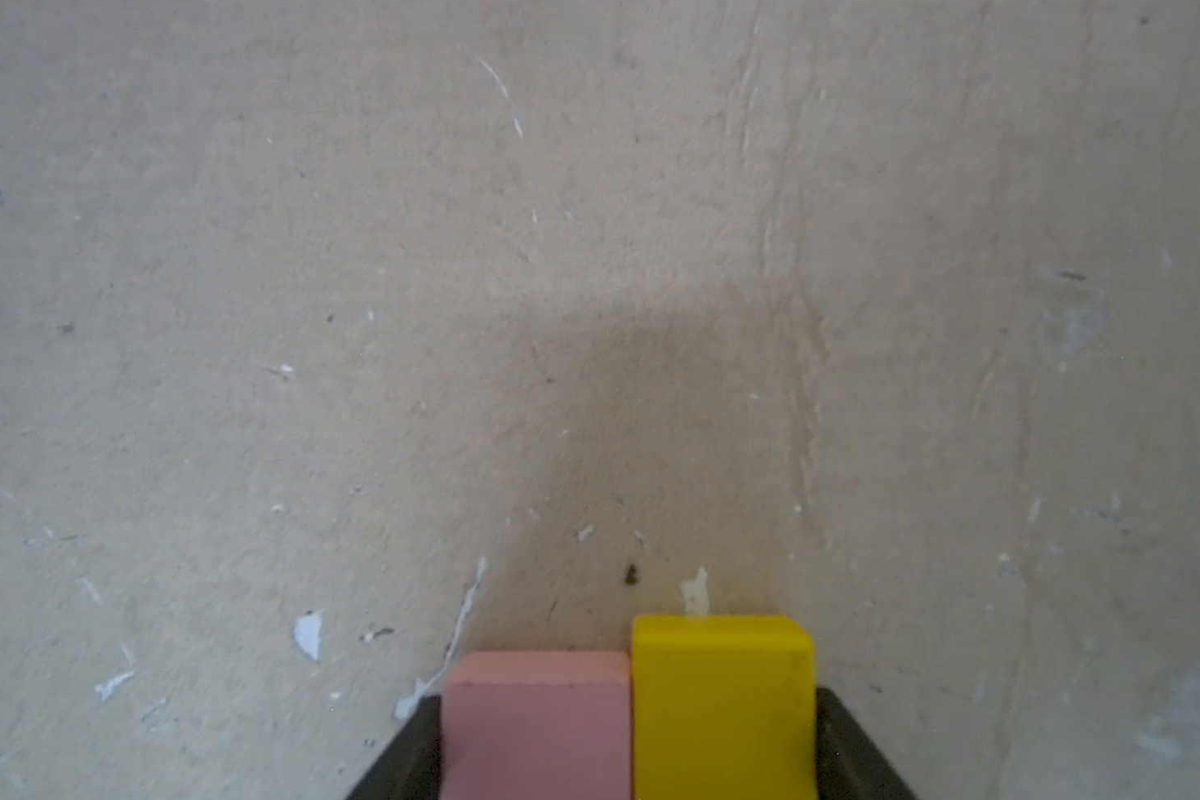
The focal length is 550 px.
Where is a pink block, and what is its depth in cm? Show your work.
Location: (534, 768)
Edge pixels: (442, 780), (631, 780)
Apparent span = 631 - 442 = 189 px
Real span ~ 2.9 cm
Distance = focal length * real span / apparent span = 550 * 2.9 / 189 = 8.4 cm
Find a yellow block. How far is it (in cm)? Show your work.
Location: (722, 744)
Edge pixels: (633, 763), (815, 761)
Apparent span = sqrt((815 - 633)**2 + (763 - 761)**2) = 182 px
Real span ~ 2.7 cm
Distance = focal length * real span / apparent span = 550 * 2.7 / 182 = 8.2 cm
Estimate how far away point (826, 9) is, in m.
0.112
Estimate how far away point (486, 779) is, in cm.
8.4
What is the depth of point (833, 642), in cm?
10.0
